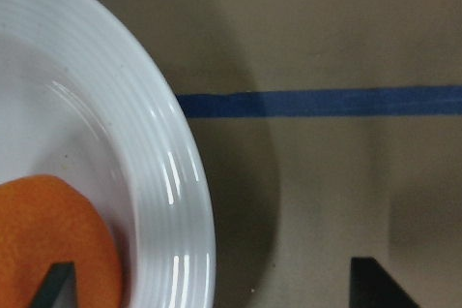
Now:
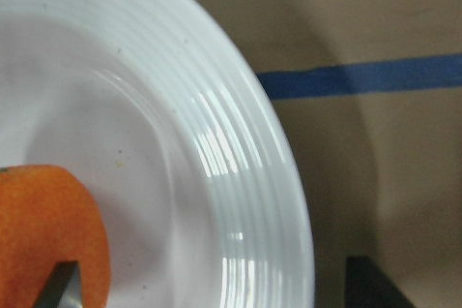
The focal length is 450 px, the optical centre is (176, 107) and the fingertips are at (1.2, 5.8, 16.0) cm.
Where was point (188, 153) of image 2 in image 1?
[122, 161]
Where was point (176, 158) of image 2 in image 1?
[111, 164]
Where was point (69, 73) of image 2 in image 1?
[21, 83]
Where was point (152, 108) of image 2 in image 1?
[92, 119]
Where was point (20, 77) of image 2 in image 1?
out of view
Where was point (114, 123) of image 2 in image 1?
[61, 130]
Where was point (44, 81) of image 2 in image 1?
[0, 89]
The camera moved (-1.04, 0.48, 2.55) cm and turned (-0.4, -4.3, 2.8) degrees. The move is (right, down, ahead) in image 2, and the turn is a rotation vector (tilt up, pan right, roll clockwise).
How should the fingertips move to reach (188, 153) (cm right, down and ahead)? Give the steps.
Same point in image 1: (122, 161)
Lens distortion: small
Without the rotation = (122, 161) rotated by (0.4, 4.3, -2.8) degrees = (159, 159)
Disparity in x = 159 - 188 = -29 px
Pixels from centre = 159 - 176 = -17 px
Depth = (focal length * move right - pixels from centre * move ahead) / disparity = (450 * (-1.04) - (-17) * 2.55) / (-29) = (-468 - (-43.35)) / (-29) = -424.65 / (-29) = 14.6 cm
Right of the camera = (x - centre x) * depth / focal length = (188 - 176) * 14.6 / 450 = 0.4 cm
Down from the camera = (y - centre y) * depth / focal length = (153 - 107) * 14.6 / 450 = 1.5 cm
From the fingertips = (right, down, depth) - fingertips = (0.4, 1.5, 14.6) - (1.2, 5.8, 16.0) = (-0.8, -4.3, -1.4) cm
Between the fingers? no
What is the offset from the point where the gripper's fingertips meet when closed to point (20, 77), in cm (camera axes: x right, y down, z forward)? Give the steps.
Same point in image 1: out of view, so can't triangulate
Depth: about 18.4 cm
Right of the camera = (x - centre x) * depth / focal length = (20 - 176) * 18.4 / 450 = -6.4 cm
Down from the camera = (y - centre y) * depth / focal length = (77 - 107) * 18.4 / 450 = -1.2 cm
From the fingertips = (right, down, depth) - fingertips = (-6.4, -1.2, 18.4) - (1.2, 5.8, 16.0) = (-7.6, -7.0, 2.4) cm
Between the fingers? no
